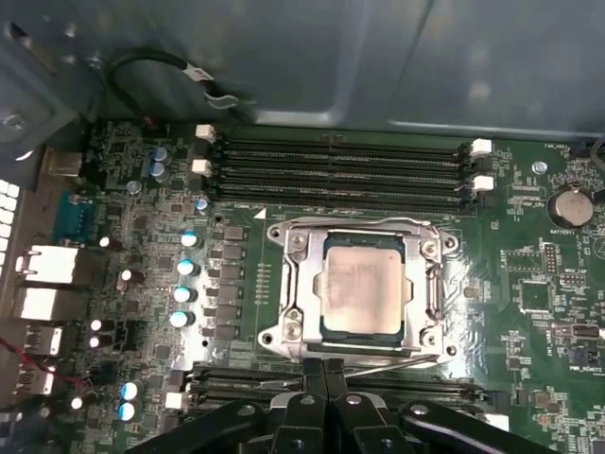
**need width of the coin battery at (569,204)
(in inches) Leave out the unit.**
1.0

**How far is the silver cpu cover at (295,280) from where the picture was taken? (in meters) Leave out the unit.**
0.194

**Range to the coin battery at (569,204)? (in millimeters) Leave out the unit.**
200

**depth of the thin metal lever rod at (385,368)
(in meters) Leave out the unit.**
0.187

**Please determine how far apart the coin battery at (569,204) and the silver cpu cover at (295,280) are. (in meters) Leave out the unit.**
0.153

